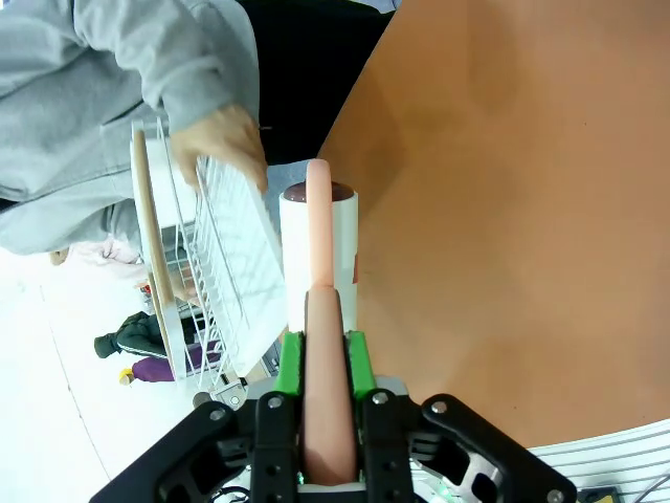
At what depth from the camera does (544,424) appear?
16.52 inches

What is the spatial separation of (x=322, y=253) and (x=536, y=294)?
32.9 centimetres

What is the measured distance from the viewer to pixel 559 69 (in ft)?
0.943

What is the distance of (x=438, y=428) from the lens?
0.325 ft

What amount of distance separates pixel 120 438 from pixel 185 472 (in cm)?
522.9

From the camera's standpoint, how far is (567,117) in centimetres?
29.9

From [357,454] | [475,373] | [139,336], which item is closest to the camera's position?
[357,454]

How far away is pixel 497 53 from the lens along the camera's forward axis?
334mm

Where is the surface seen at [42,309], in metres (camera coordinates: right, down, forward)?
(-3.925, 0.664, 4.008)

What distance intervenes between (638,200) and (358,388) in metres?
0.322

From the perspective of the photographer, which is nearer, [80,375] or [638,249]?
[638,249]

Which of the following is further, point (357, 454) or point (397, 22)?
point (397, 22)

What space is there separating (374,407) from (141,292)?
17.251ft

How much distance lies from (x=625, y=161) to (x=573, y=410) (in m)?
0.298

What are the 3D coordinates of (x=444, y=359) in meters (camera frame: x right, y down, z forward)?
(0.168, 0.153, 0.553)

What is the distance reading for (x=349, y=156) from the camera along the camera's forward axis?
59.1 centimetres

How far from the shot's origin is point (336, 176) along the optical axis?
634 mm

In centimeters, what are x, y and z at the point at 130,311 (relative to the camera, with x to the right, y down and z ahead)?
(-274.8, 69.3, 458.7)

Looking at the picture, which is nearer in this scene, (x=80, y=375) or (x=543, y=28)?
(x=543, y=28)

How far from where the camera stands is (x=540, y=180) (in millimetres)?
349

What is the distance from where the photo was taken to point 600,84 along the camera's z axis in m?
0.259

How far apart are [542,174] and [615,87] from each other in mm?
123

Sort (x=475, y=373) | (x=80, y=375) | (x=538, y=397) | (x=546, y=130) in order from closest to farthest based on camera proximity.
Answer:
(x=546, y=130) < (x=538, y=397) < (x=475, y=373) < (x=80, y=375)
